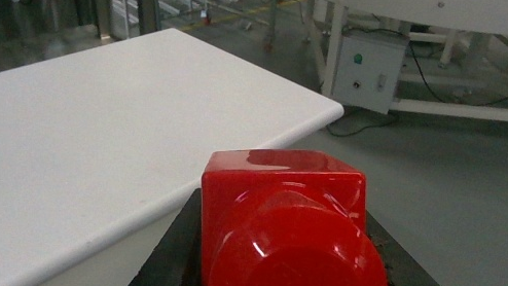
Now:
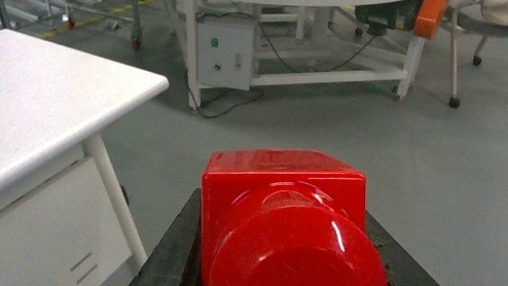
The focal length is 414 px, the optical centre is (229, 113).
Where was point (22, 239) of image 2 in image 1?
hidden
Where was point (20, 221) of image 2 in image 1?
hidden
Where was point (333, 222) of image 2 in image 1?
on the gripper
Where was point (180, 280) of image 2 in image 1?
on the gripper
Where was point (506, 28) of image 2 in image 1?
out of view
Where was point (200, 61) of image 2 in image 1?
[338, 76]
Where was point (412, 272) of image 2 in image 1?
on the gripper
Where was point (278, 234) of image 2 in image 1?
on the gripper
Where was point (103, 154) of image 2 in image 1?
hidden
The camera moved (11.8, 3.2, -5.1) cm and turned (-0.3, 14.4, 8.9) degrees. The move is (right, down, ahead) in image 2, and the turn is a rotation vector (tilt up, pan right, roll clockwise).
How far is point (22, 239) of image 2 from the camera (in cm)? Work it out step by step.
Match in image 1: hidden, so can't triangulate
Depth by eye ≈ 69.6 cm
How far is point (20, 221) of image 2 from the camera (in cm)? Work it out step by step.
Match in image 1: hidden, so can't triangulate
Depth by eye ≈ 68.9 cm
